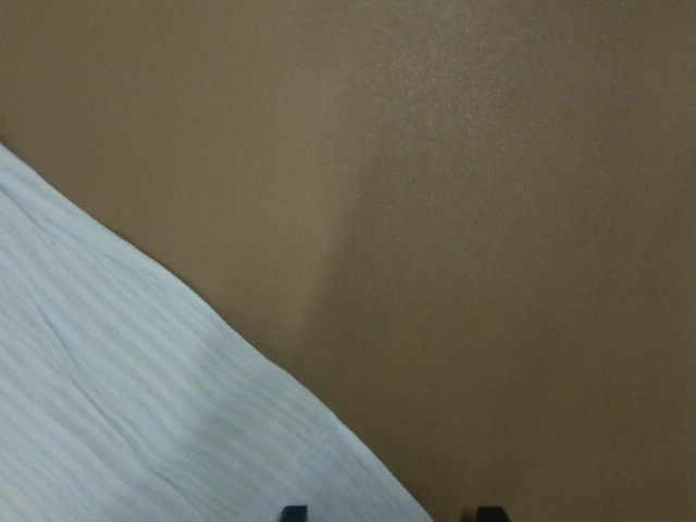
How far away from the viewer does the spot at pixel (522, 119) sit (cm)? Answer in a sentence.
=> From the lens, the spot at pixel (522, 119) is about 16.4 centimeters away.
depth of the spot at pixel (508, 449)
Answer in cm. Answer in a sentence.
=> In camera coordinates, the spot at pixel (508, 449) has a depth of 15.7 centimeters.
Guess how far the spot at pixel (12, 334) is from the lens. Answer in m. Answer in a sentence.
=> The spot at pixel (12, 334) appears at a camera distance of 0.157 meters.
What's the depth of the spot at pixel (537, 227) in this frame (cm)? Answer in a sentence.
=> The distance from the camera to the spot at pixel (537, 227) is 16.1 centimeters.
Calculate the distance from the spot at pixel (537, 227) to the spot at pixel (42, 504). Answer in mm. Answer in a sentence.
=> The distance separating the spot at pixel (537, 227) and the spot at pixel (42, 504) is roughly 176 millimeters.
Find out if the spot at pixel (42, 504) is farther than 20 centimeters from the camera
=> Nope.
